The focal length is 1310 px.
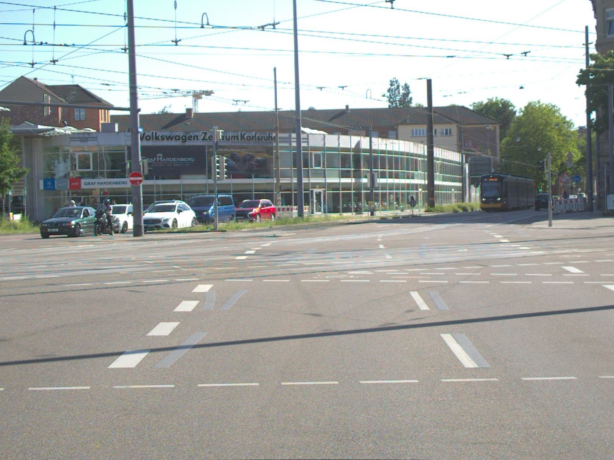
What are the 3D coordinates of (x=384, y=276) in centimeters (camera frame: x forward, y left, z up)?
(2423, -142, -84)

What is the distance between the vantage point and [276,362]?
1276 centimetres

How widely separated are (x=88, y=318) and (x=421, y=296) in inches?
219

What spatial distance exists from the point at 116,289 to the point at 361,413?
40.5 feet

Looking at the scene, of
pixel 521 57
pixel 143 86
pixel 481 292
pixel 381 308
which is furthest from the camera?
pixel 143 86

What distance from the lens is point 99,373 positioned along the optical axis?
39.5 feet

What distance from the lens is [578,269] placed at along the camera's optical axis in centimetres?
2601

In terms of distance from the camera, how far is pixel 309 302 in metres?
19.3

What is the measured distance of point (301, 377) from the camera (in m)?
11.7

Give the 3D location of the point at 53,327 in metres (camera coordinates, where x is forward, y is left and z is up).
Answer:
(16.09, 3.09, -1.18)

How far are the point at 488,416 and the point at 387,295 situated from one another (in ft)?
35.5

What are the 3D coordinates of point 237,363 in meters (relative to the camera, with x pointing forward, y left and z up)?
(12.82, 0.68, -1.30)

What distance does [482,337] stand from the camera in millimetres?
15002

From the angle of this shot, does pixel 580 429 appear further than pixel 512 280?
No

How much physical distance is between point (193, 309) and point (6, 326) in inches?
117

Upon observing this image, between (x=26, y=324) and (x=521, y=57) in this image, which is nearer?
(x=26, y=324)

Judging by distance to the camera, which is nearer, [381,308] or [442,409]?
[442,409]

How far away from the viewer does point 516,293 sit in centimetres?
2099

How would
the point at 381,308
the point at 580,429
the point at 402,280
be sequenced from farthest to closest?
the point at 402,280, the point at 381,308, the point at 580,429

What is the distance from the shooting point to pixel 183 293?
2075cm

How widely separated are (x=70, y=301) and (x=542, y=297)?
7.12 metres

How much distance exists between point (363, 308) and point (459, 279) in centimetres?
535

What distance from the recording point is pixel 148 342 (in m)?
14.6
